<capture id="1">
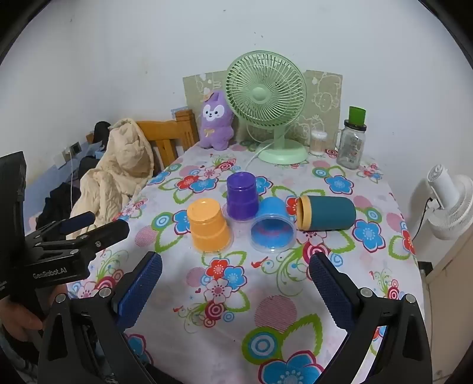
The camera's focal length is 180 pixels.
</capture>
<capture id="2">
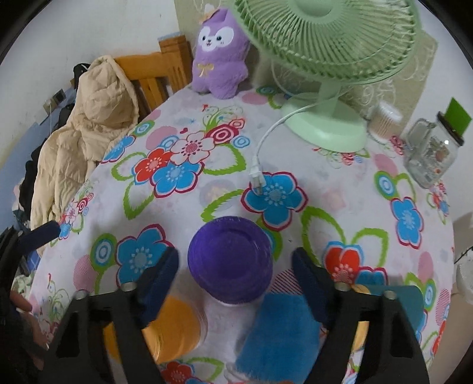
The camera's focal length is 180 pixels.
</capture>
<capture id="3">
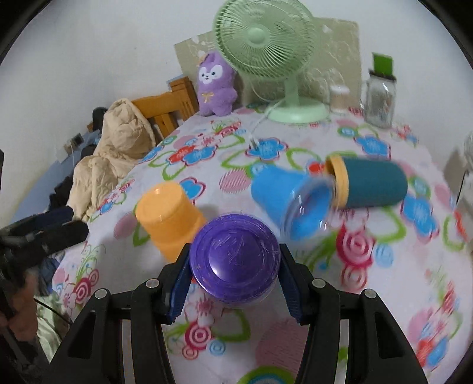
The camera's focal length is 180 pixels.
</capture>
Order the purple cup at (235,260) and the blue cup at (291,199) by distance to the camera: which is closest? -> the purple cup
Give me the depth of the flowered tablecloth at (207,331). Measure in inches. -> 5.5 in
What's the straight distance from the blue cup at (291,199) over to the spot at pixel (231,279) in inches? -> 3.3 in
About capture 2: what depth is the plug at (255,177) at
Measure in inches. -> 8.4 in
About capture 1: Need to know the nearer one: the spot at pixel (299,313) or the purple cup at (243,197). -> the spot at pixel (299,313)
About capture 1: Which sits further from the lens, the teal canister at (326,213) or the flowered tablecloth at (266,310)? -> the teal canister
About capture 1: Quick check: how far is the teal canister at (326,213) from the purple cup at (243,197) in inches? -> 6.0 in
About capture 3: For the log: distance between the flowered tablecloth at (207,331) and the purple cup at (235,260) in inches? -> 4.1 in
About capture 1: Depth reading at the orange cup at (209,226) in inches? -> 10.4 in
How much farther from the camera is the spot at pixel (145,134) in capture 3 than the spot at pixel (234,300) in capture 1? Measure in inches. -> 18.7 in
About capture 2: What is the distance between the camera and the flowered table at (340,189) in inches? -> 8.5 in
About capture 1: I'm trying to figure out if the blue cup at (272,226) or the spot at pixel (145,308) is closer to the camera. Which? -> the spot at pixel (145,308)
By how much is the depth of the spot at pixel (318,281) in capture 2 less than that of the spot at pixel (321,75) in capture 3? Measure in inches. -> 12.2 in
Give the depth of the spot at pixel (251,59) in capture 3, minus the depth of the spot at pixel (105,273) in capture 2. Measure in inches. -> 3.9 in
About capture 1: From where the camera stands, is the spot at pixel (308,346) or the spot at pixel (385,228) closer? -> the spot at pixel (308,346)
